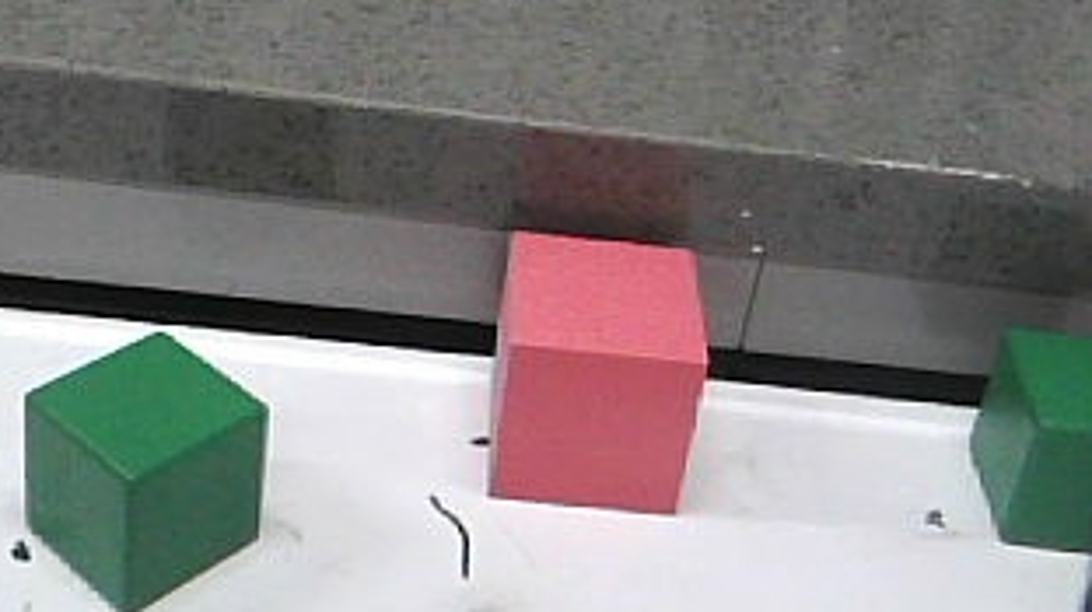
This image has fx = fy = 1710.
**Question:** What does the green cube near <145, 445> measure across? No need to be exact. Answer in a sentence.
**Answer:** That'd be about 75 mm.

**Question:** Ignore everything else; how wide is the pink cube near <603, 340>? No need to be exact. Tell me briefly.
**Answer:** 59 mm, roughly.

